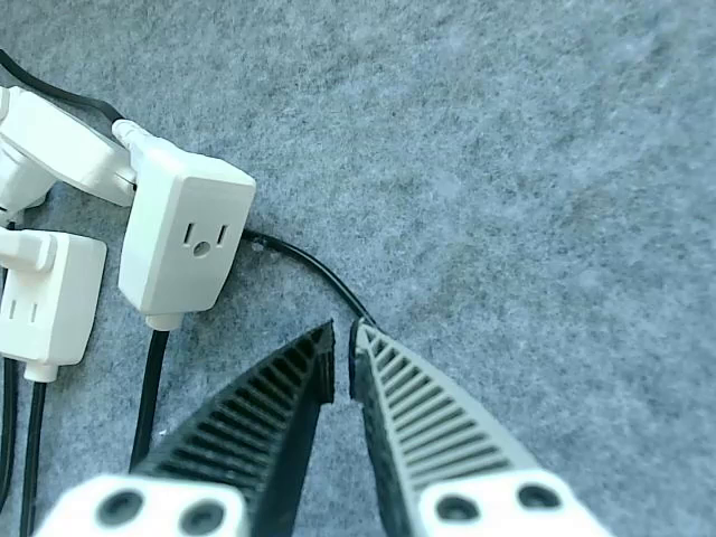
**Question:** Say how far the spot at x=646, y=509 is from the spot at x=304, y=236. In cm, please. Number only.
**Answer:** 11.7

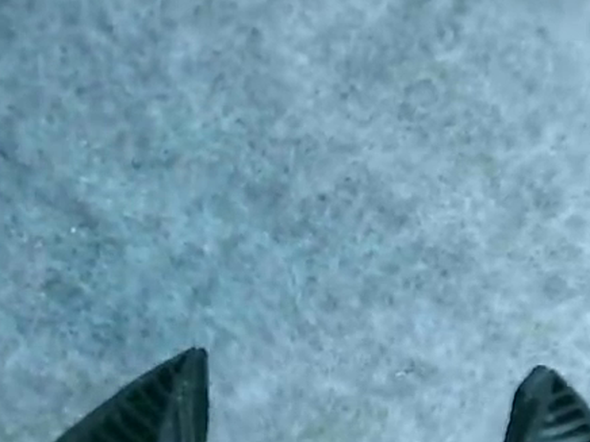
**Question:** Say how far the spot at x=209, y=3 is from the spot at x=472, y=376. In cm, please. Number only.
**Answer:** 9.7

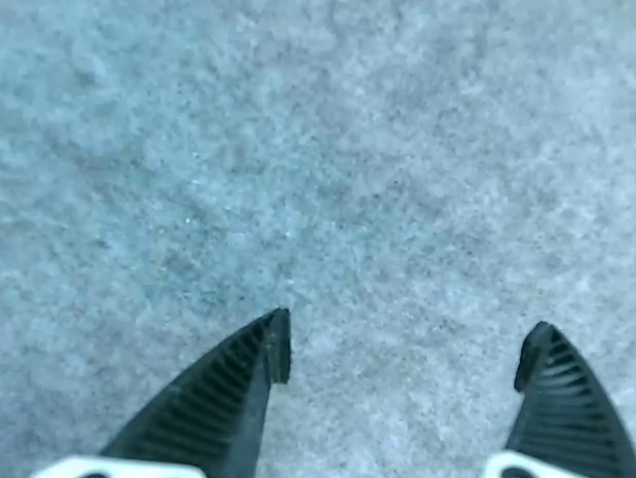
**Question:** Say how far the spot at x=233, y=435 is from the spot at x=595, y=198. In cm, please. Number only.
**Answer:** 11.7

